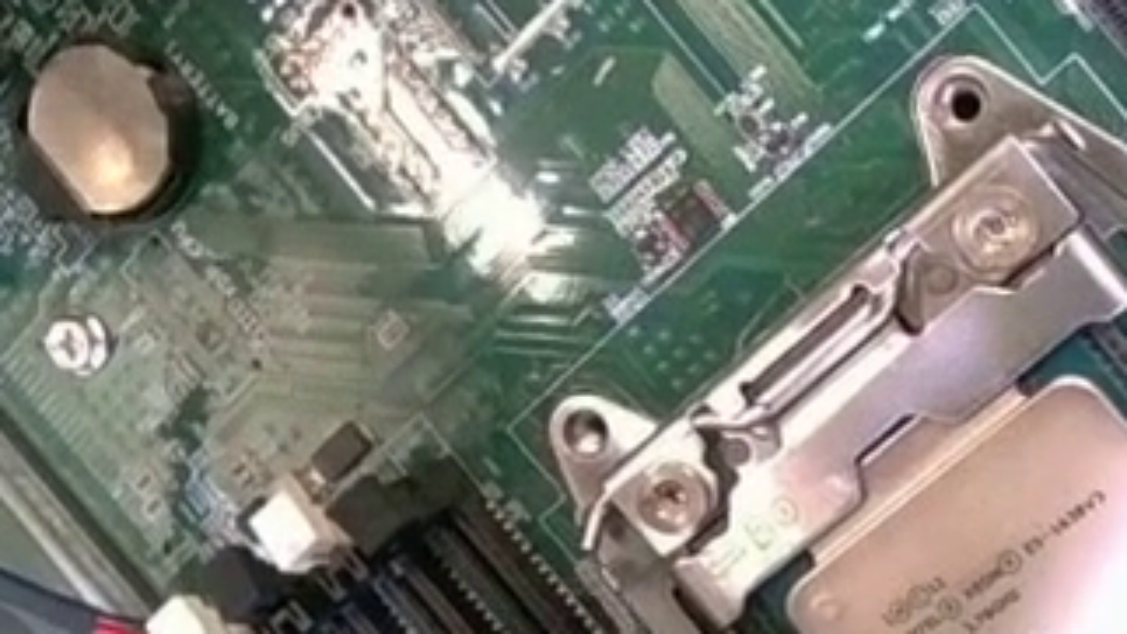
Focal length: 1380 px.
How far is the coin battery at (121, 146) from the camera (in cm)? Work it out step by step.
Physical span ≈ 2.1 cm
Edge pixels: (75, 46), (152, 211)
Span in the image = √((152 - 75)² + (211 - 46)²) = 182 px
Distance from the camera = focal length × physical span / span in the image = 1380 × 2.1 / 182 = 15.9 cm
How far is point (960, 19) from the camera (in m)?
0.145
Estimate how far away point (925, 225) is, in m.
0.146
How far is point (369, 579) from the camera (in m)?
0.168
